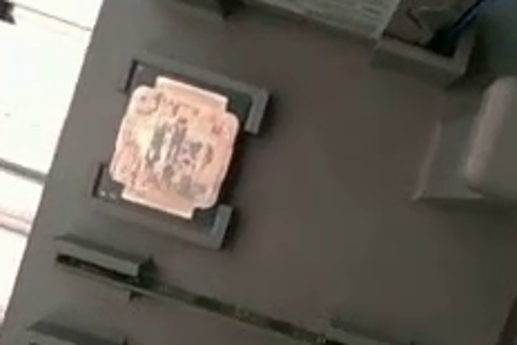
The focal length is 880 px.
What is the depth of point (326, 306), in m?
0.352
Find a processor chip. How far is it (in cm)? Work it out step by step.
Position in the image: (179, 130)
Opposite edges: (155, 208), (193, 87)
Size in the image = sqrt((193 - 155)**2 + (208 - 87)**2) = 127 px
Real size ~ 4.9 cm
Depth = focal length * real size / size in the image = 880 * 4.9 / 127 = 34.0 cm
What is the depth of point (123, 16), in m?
0.347
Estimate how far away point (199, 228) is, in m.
0.340
